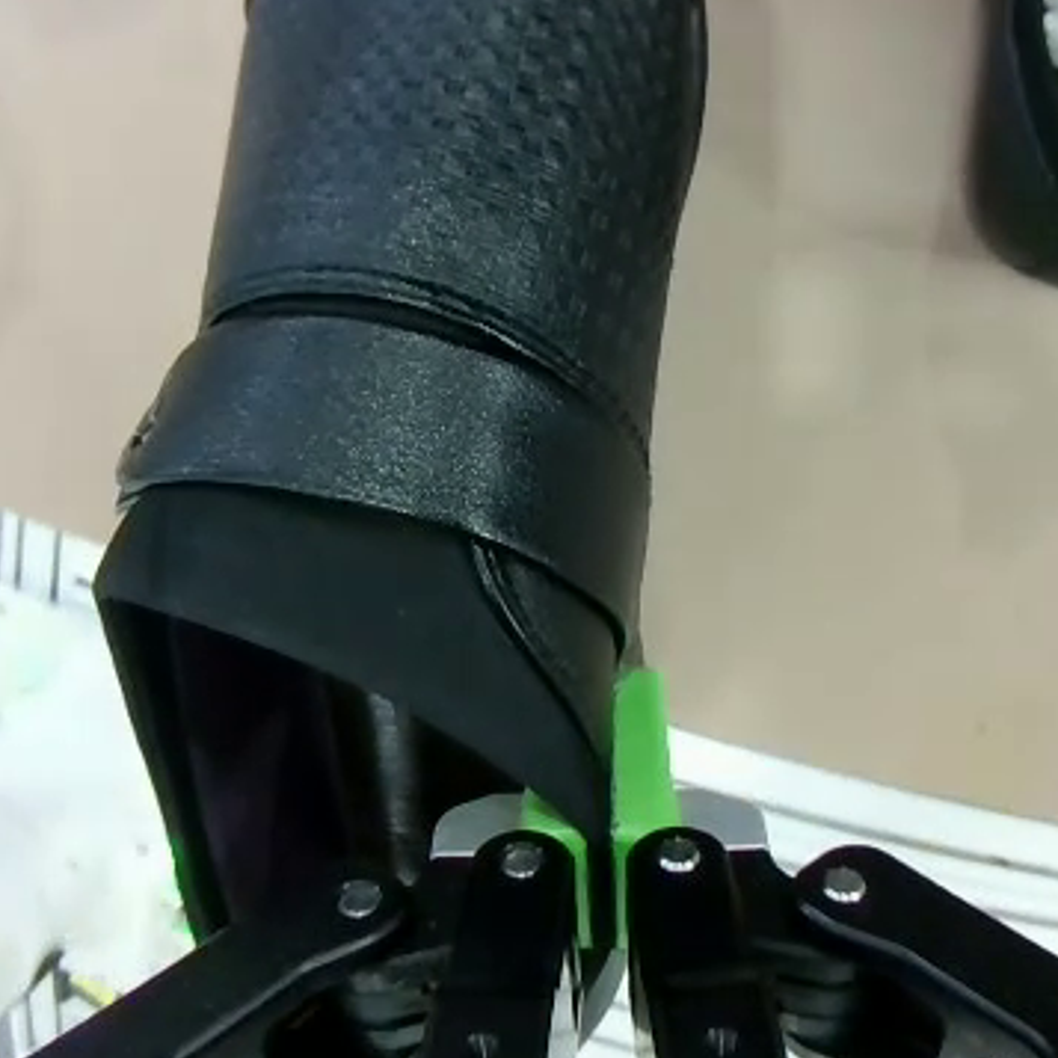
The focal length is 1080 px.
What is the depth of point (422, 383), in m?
0.12
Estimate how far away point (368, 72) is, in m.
0.13
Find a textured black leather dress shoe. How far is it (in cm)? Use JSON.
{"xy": [366, 588], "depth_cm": 11.1}
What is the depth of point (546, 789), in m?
0.11
